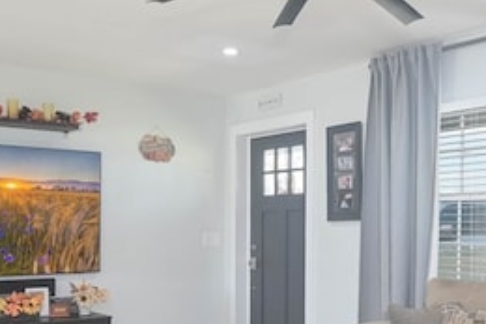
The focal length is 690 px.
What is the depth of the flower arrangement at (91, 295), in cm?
542.6
